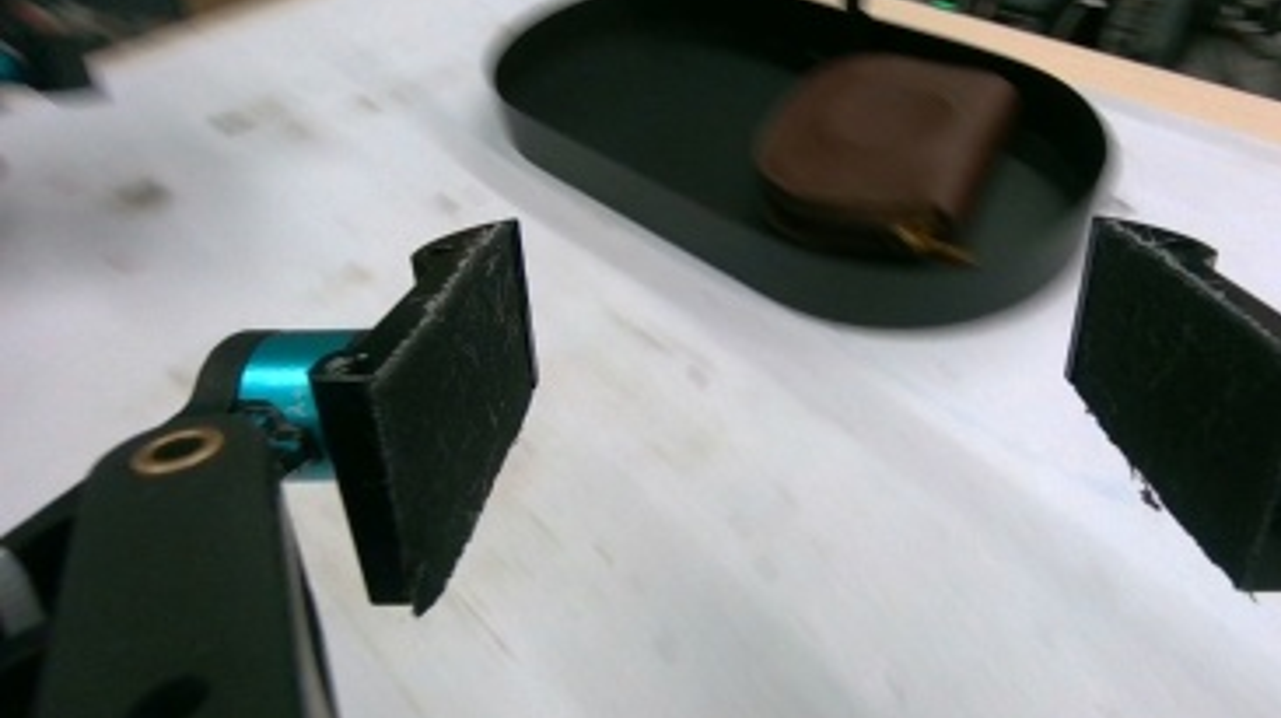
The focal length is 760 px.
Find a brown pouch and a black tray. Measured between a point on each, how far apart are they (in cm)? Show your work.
Brown pouch: at (883, 138), depth ≈ 28.4 cm
Black tray: at (645, 75), depth ≈ 40.1 cm
Difference in the image plane ≈ 11.9 cm
Depth difference = 40.1 - 28.4 = 11.7 cm
Total distance = √(difference in the image plane² + depth difference²) = √(11.9² + 11.7²) = 16.7 cm
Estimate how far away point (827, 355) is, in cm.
25.2
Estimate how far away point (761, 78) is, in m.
0.386
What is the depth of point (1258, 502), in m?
0.076
